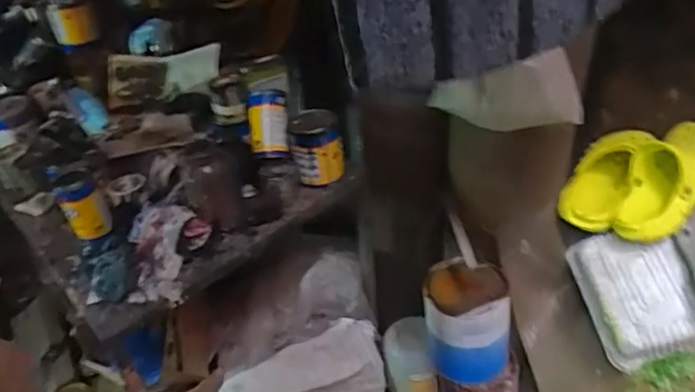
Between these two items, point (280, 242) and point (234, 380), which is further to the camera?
point (280, 242)

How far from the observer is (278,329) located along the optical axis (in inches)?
55.93

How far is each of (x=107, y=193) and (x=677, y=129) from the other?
3.593ft

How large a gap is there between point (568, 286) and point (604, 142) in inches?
11.34

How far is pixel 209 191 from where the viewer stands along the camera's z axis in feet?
3.510

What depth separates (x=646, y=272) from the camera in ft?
3.255

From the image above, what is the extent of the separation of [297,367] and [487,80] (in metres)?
0.819

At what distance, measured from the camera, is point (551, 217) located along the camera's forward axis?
1106 millimetres

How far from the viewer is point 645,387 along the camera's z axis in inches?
36.46

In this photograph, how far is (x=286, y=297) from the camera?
150.8cm

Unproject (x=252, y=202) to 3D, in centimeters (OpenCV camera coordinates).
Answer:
(-19.2, 1.2, 117.1)

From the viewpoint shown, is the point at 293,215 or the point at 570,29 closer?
the point at 570,29

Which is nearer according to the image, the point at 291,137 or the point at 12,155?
the point at 291,137

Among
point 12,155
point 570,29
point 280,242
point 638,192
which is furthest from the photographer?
point 280,242

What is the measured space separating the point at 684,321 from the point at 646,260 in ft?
0.376

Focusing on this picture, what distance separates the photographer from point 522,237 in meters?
1.153

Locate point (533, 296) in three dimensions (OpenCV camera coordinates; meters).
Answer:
(0.381, 0.206, 1.187)

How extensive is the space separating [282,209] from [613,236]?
61.8cm

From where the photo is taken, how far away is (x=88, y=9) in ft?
4.772

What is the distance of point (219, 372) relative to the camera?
1.418 metres

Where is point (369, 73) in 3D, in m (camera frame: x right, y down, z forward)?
(0.009, -0.050, 0.234)

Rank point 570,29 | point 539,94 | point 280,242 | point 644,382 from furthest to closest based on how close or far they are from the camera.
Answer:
point 280,242
point 644,382
point 539,94
point 570,29

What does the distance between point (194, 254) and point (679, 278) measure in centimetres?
83.2
